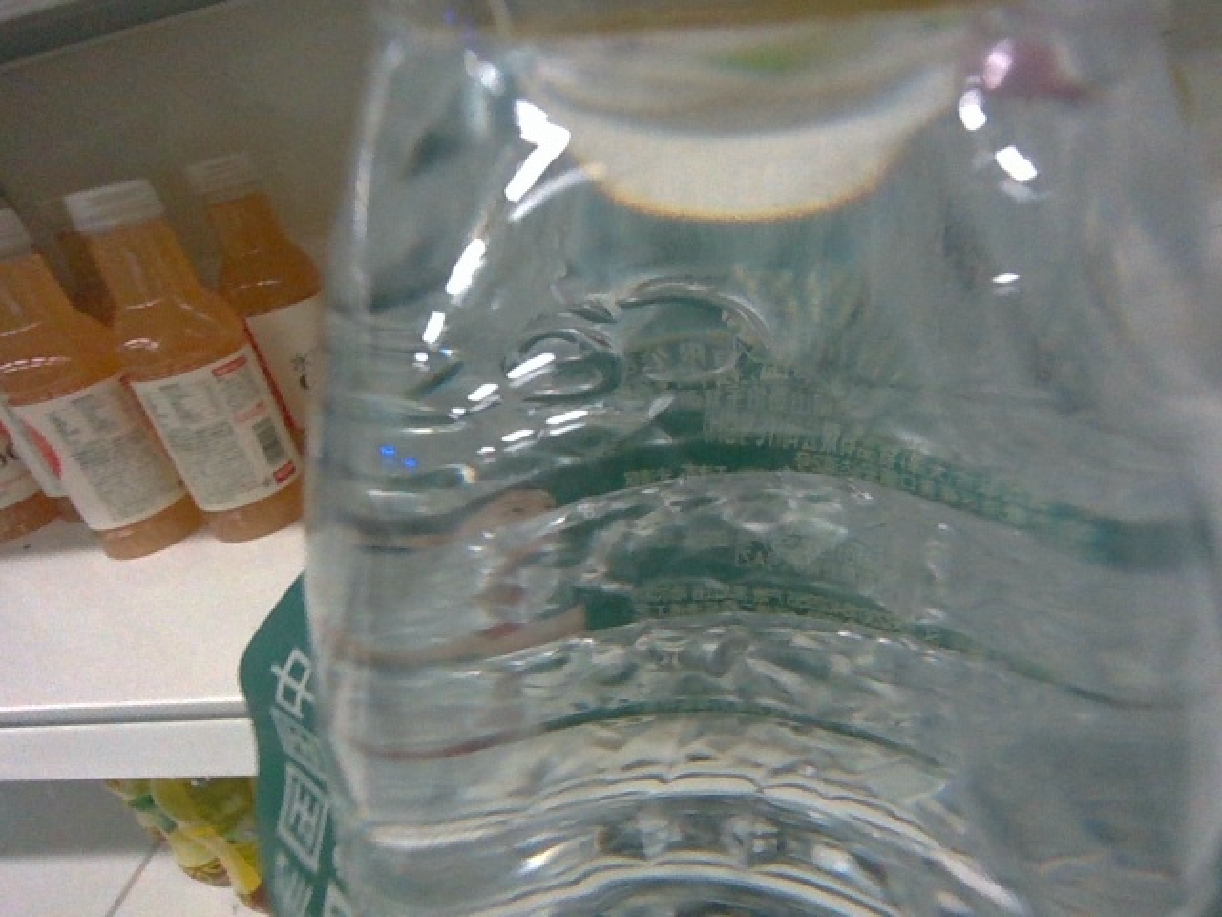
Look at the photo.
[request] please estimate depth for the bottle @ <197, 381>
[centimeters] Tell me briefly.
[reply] Relative to the camera, the bottle @ <197, 381> sits at a depth of 39.7 cm.
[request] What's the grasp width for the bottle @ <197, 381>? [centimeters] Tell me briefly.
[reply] The physical width of the bottle @ <197, 381> comes out to 6.1 cm.
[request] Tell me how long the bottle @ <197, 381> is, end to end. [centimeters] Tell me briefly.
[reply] Measured end to end, the bottle @ <197, 381> is approximately 19.9 cm.
